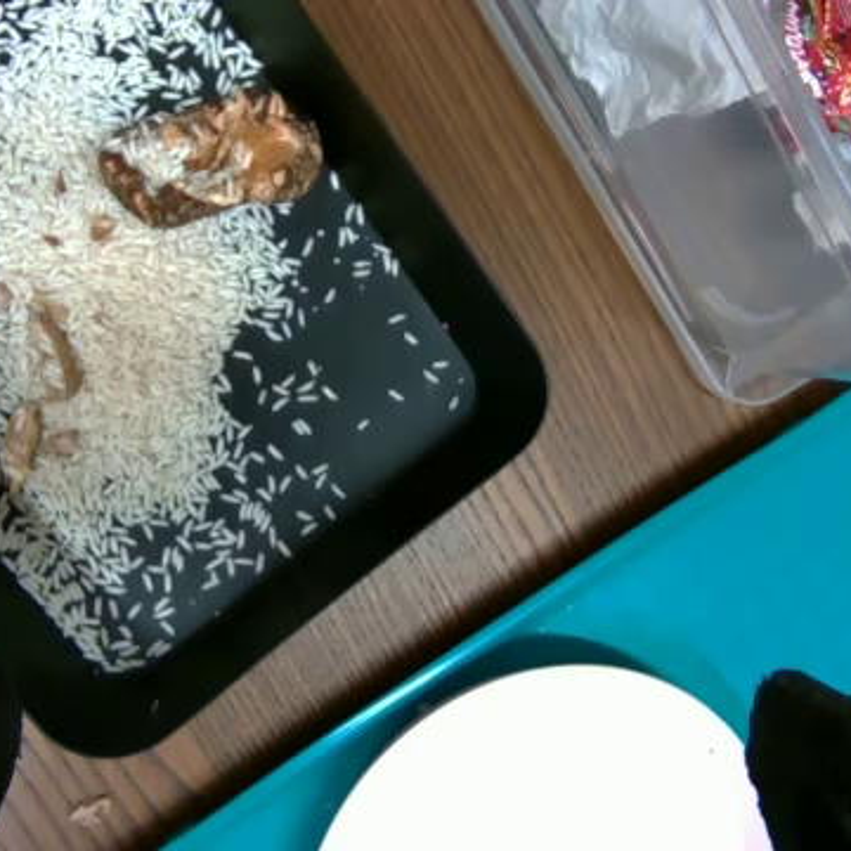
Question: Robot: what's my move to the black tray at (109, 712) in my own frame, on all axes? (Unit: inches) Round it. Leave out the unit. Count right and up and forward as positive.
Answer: [-3, -5, +4]

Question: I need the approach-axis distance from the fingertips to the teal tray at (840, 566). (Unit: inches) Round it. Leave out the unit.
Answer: 7

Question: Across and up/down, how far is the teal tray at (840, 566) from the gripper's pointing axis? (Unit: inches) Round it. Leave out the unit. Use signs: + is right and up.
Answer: [+7, -5]

